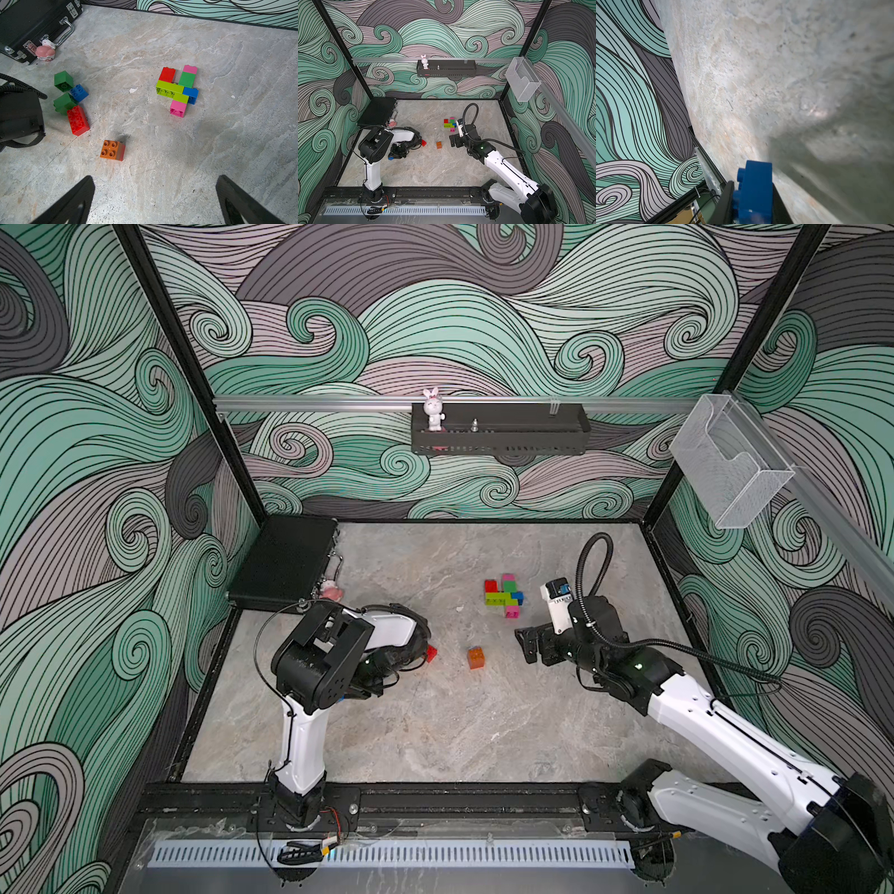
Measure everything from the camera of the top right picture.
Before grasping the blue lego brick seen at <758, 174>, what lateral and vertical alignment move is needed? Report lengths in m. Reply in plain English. 0.006 metres to the right and 0.018 metres up, roughly.
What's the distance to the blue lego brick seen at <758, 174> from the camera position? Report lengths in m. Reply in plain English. Roughly 0.082 metres.
